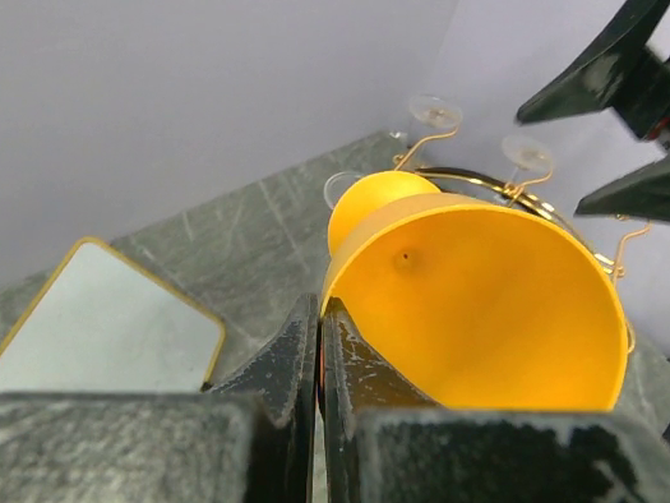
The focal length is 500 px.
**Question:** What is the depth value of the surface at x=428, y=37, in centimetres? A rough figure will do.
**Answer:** Somewhere near 90 cm.

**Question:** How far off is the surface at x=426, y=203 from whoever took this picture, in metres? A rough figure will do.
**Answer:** About 0.14 m from the camera.

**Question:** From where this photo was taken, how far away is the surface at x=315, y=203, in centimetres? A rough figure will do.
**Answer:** Maybe 87 cm.

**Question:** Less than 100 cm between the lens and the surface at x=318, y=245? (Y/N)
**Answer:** Y

